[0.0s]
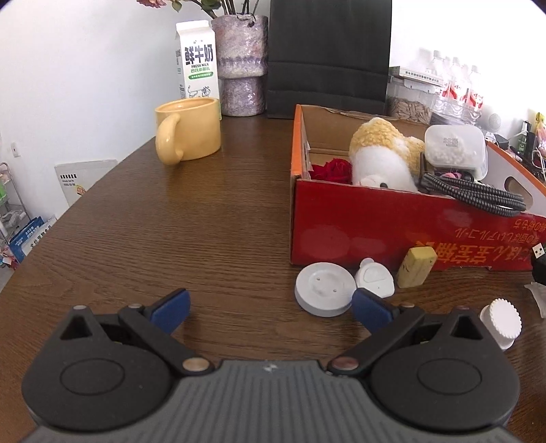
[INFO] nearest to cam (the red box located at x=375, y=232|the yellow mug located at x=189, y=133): The red box
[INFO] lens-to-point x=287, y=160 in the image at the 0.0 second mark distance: 13.3 in
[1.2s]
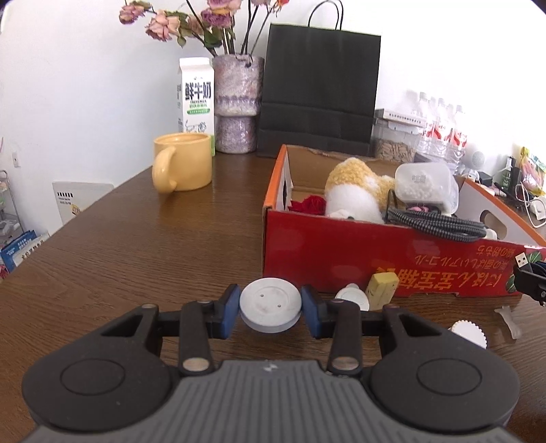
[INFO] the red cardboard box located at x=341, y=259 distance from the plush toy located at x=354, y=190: 3.5 in
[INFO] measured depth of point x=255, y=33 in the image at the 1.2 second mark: 20.1 in
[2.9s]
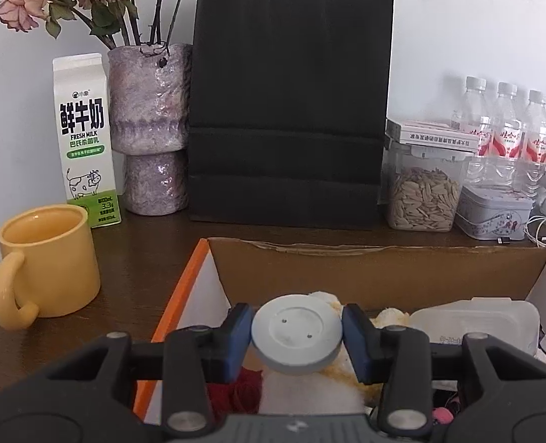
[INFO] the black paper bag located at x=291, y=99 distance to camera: 17.8 in
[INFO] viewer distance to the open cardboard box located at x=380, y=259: 11.7 in
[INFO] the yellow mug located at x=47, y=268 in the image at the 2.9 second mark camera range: 10.9 in
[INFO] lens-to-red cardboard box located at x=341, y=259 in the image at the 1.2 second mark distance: 7.1 in
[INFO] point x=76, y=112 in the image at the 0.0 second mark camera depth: 25.6 in
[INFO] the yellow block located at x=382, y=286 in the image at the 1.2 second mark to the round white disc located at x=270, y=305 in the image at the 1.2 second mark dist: 3.7 in
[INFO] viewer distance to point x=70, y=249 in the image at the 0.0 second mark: 7.8 in
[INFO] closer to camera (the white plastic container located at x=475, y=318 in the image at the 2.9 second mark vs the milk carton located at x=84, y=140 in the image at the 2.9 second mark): The white plastic container
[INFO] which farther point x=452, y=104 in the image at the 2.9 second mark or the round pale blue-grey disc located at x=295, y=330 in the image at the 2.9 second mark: Point x=452, y=104 in the image at the 2.9 second mark
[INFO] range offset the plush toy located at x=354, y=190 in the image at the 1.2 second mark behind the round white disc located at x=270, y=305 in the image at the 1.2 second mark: 4.3 in
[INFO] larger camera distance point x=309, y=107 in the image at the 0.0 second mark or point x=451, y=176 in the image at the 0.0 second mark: Point x=309, y=107 in the image at the 0.0 second mark
